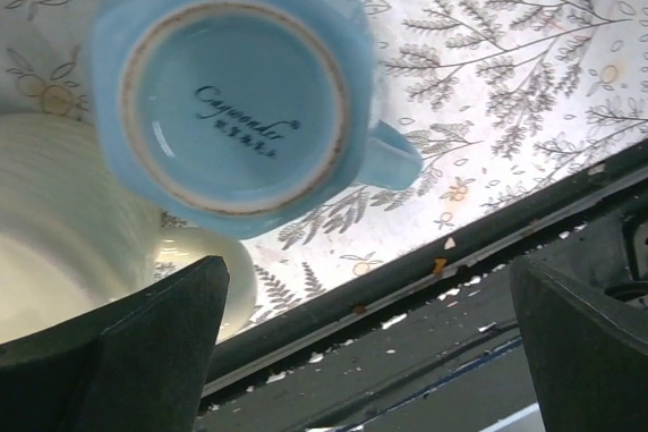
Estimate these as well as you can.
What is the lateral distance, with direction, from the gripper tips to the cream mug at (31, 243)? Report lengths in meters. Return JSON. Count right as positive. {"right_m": -0.091}
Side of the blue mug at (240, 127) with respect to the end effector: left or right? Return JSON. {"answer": "left"}
